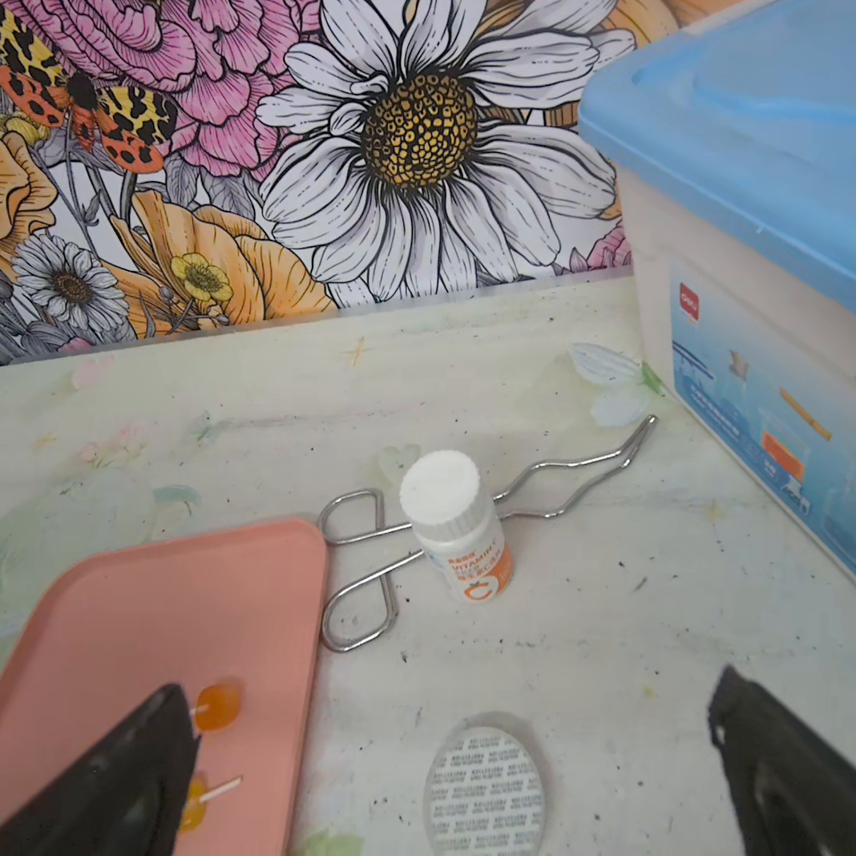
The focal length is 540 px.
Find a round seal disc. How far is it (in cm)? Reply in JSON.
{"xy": [485, 781], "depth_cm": 25.1}
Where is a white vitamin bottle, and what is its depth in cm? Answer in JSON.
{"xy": [453, 529], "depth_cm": 25.7}
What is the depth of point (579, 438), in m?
0.368
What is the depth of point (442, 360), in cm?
46.2
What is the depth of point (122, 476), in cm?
47.3
